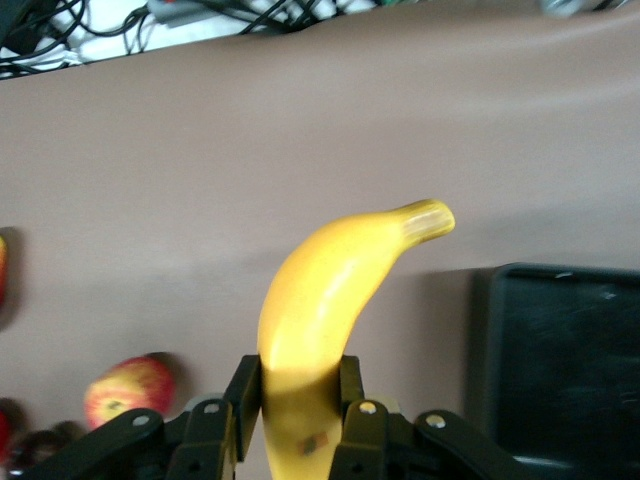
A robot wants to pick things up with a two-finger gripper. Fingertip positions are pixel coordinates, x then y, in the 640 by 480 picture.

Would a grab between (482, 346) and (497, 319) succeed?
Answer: No

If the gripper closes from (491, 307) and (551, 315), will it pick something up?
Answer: No

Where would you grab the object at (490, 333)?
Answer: [[472, 340], [505, 343]]

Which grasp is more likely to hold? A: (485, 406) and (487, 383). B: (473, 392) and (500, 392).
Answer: B

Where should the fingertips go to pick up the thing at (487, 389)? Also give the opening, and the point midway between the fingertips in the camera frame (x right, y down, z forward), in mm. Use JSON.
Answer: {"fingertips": [[470, 390], [502, 389]], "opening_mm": 31, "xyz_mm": [159, 142, 376]}

